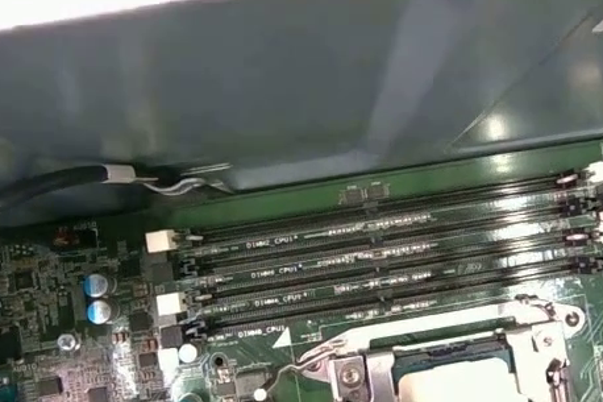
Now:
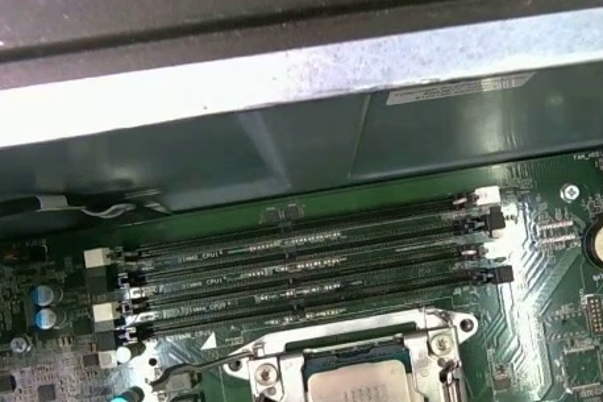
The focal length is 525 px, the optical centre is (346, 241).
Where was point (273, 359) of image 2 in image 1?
[358, 357]
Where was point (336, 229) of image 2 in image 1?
[426, 211]
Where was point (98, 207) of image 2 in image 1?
[166, 181]
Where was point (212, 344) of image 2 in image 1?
[286, 341]
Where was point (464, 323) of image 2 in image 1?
[569, 317]
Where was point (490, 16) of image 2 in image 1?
out of view
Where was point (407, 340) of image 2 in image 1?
[509, 336]
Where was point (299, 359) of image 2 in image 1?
[388, 357]
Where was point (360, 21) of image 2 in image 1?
out of view
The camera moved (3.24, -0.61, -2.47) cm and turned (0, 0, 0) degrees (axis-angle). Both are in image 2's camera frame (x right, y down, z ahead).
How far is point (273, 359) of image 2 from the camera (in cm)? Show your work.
Same point in image 1: (358, 357)
Lens distortion: small
With the camera's turn undone = (358, 357) rotated by (0, 0, 0) degrees = (358, 357)
Shift in x = 358 − 273 = 85 px
Pixels from centre = 358 − 346 = 12 px
Depth = (focal length × move right − pixels from centre × move ahead) ÷ shift = (525 × 3.24 − 12 × (-2.47)) ÷ 85 = (1701 − (-29.64)) ÷ 85 = 1730.64 ÷ 85 = 20.4 cm
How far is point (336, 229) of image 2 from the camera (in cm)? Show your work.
Same point in image 1: (426, 211)
Lens distortion: small
With the camera's turn undone = (426, 211) rotated by (0, 0, 0) degrees = (426, 211)
Shift in x = 426 − 336 = 90 px
Pixels from centre = 426 − 346 = 80 px
Depth = (focal length × move right − pixels from centre × move ahead) ÷ shift = (525 × 3.24 − 80 × (-2.47)) ÷ 90 = (1701 − (-197.6)) ÷ 90 = 1898.6 ÷ 90 = 21.1 cm
